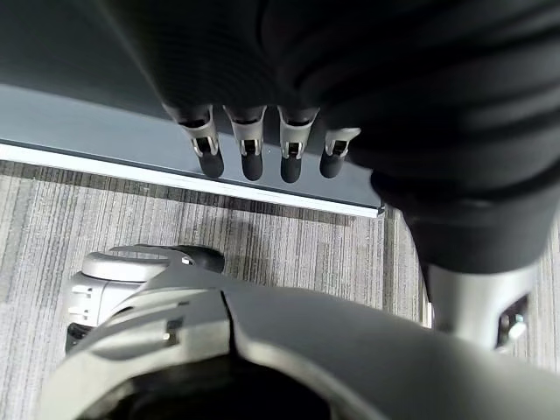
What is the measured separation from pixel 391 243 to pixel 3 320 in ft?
2.72

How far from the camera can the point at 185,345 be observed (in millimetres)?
87

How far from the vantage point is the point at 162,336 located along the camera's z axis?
0.298ft

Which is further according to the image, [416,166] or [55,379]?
[55,379]

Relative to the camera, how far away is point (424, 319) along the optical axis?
2.372 ft

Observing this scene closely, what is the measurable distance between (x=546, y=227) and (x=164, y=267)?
0.919 feet

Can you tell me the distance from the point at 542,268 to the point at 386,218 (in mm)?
589

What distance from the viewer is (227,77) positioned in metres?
0.08

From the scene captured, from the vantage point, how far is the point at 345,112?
67 millimetres

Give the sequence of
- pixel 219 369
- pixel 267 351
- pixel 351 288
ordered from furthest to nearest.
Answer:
pixel 351 288
pixel 219 369
pixel 267 351

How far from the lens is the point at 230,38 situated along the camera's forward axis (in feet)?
0.21

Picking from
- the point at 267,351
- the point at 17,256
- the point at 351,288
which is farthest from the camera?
the point at 351,288

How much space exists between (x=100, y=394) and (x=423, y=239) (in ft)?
0.33

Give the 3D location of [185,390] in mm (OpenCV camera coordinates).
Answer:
(-28, 47, 77)

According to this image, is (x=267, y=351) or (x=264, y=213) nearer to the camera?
(x=267, y=351)

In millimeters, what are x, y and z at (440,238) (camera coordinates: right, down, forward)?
(40, 3, 70)

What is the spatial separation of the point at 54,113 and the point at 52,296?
0.32 metres

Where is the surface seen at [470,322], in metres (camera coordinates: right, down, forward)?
(0.056, 0.030, 0.084)

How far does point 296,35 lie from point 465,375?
0.304 ft

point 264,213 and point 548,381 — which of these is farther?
point 264,213

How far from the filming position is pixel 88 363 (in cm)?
8.5

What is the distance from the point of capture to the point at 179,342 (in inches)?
3.45

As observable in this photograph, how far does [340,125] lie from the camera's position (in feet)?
0.23
